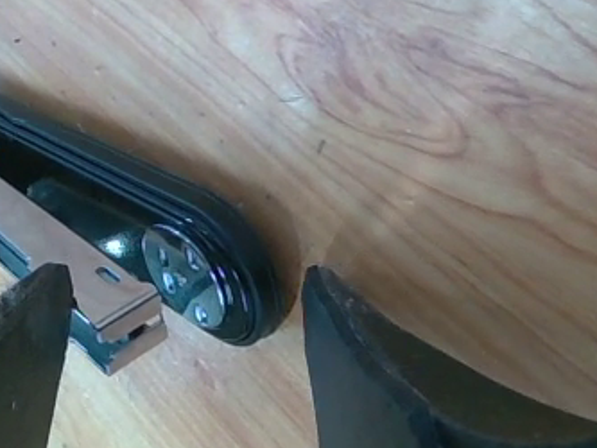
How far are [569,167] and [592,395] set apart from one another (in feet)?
0.127

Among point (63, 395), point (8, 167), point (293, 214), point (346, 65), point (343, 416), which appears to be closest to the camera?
point (343, 416)

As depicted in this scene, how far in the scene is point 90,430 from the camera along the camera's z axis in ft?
0.845

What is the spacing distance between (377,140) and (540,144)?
3.1 cm

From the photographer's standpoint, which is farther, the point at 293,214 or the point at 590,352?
the point at 293,214

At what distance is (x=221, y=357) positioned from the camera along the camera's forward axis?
0.190 metres

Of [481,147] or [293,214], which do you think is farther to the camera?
[293,214]

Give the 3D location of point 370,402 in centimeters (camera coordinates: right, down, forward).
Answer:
(0.9, 2.3, 9.1)

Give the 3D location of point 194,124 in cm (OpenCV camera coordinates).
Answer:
(-2.6, -2.5, 17.0)

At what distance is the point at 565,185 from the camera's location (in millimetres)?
116

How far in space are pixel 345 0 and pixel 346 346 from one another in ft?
0.215

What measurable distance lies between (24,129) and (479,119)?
0.455ft

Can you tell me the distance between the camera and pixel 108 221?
0.178 meters

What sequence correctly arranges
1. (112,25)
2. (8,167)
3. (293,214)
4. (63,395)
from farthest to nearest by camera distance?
(63,395)
(8,167)
(112,25)
(293,214)

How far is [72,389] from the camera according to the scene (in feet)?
0.850

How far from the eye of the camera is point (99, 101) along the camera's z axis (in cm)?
19.5

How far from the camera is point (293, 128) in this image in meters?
0.150

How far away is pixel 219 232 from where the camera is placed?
0.514 ft

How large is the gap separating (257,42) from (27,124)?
88mm

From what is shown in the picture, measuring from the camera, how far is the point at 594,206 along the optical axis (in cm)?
11.4

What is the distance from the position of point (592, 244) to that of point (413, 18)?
0.157 ft

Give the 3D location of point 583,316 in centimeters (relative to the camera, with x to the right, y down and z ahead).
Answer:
(4.6, 1.5, 12.0)
